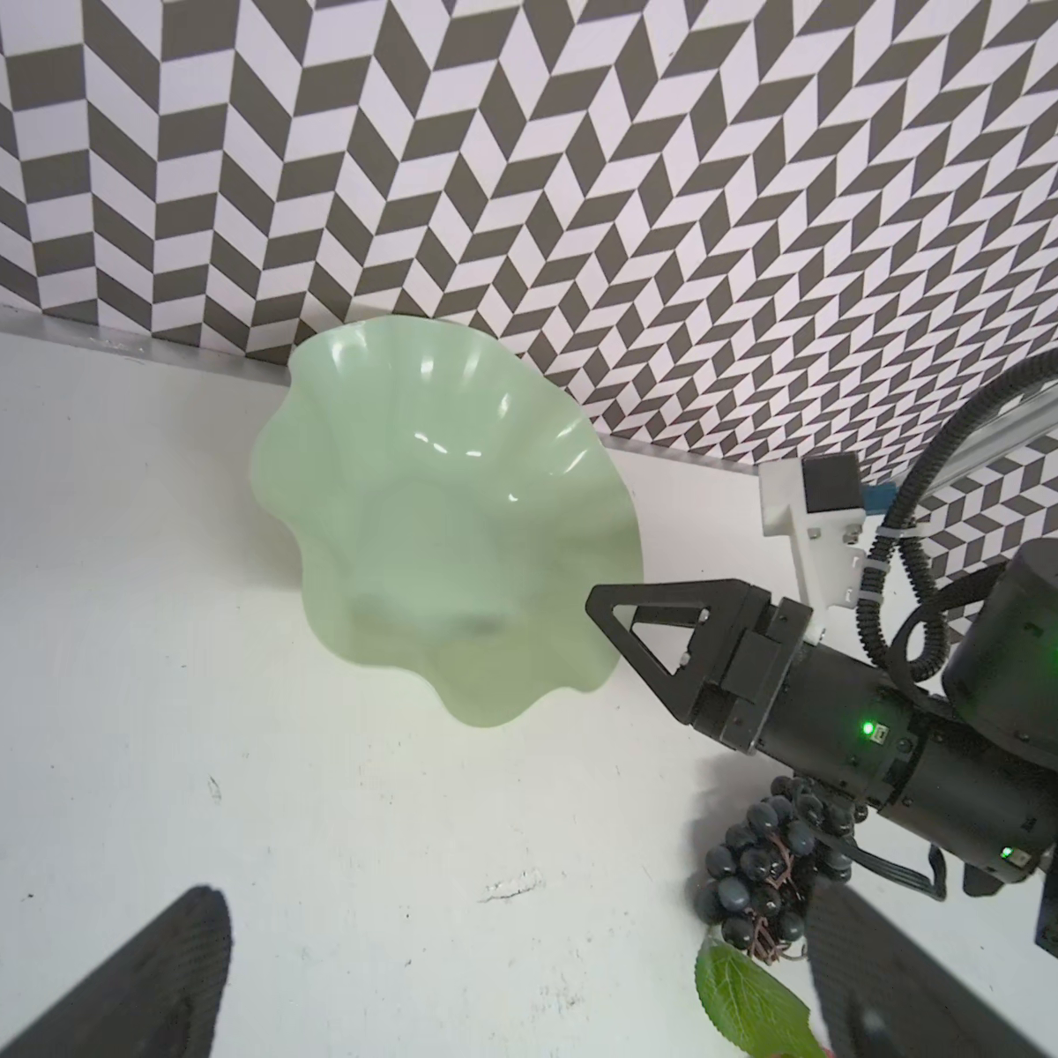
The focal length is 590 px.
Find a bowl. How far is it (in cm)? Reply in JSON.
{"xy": [445, 513], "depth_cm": 37.7}
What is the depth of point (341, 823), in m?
0.28
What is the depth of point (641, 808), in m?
0.36
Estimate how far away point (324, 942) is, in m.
0.26
